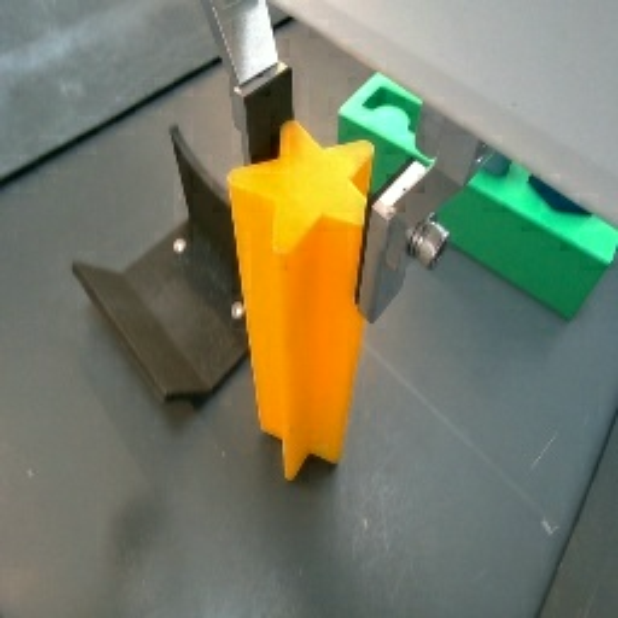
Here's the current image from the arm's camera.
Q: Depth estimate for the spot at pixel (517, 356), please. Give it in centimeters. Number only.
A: 27.8
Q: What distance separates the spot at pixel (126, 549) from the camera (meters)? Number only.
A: 0.219
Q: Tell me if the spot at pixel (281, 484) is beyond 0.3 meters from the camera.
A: no
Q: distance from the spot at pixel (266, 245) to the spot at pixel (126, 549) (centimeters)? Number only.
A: 16.9
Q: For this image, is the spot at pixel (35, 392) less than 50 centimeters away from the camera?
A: yes
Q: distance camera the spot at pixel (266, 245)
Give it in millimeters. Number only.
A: 145
